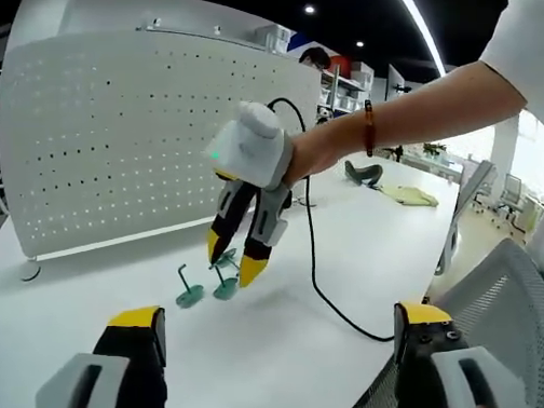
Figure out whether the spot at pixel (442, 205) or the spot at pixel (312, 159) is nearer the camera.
spot at pixel (312, 159)
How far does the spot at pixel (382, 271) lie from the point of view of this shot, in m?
0.369
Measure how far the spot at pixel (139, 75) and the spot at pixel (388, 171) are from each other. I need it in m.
1.383
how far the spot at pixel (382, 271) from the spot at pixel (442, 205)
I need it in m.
0.675
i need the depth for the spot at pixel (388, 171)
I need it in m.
1.292
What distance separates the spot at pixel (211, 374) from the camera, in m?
0.179
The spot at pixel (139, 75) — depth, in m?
0.278
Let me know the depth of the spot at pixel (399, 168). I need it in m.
1.445
